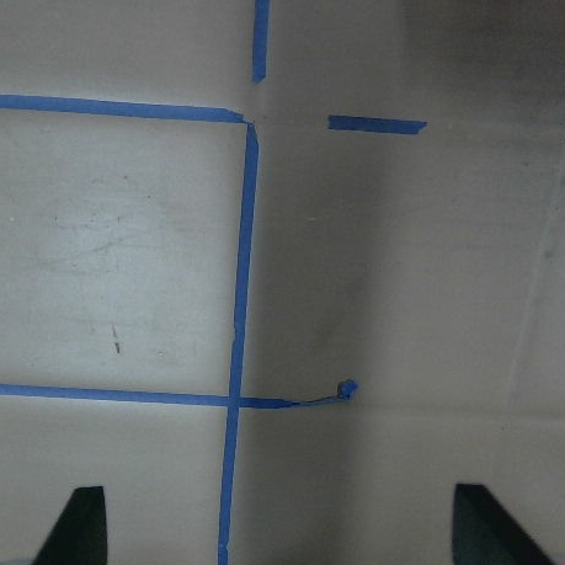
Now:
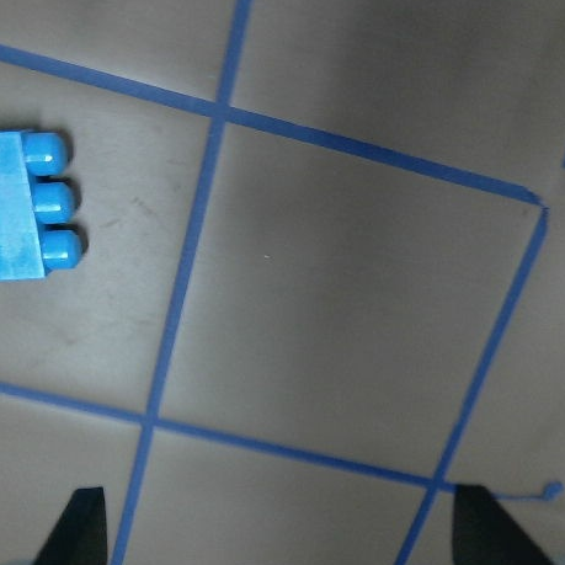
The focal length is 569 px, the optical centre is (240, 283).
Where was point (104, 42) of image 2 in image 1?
out of view
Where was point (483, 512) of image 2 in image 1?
on the gripper
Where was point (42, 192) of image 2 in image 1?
out of view
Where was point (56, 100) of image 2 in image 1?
out of view
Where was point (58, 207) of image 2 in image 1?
out of view
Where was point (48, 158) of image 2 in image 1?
out of view
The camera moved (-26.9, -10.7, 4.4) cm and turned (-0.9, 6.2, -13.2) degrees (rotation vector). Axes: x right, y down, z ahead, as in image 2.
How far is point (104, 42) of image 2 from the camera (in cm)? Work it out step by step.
Same point in image 1: out of view, so can't triangulate
Estimated depth ≈ 33.8 cm
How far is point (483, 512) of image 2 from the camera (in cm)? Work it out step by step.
Same point in image 1: it moves with the camera, so can't triangulate
Estimated depth ≈ 12.8 cm
